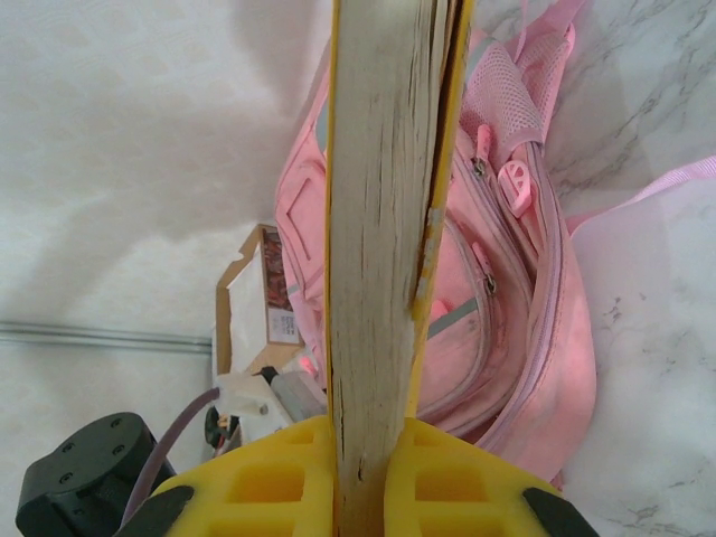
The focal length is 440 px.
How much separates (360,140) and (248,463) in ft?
0.178

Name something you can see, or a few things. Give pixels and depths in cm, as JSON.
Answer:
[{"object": "bag", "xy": [503, 313], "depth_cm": 30.3}]

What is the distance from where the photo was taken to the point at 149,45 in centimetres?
42.2

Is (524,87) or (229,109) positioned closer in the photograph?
(524,87)

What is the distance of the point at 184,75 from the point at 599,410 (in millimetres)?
482

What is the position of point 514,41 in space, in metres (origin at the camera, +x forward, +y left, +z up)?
(0.368, -0.132, 0.194)

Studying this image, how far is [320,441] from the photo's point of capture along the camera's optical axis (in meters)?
0.078

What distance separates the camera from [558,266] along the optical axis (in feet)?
0.885

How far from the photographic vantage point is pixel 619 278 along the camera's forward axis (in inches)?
11.36

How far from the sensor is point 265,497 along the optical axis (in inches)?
2.82

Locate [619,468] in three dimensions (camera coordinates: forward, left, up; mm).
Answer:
(271, -163, -122)

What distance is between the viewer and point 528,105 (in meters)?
0.298

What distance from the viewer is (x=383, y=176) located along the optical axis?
0.069 m

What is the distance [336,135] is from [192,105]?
0.492 metres

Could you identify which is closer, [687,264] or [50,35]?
[687,264]

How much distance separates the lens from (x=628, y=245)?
28.7cm

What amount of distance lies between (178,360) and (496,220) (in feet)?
3.001
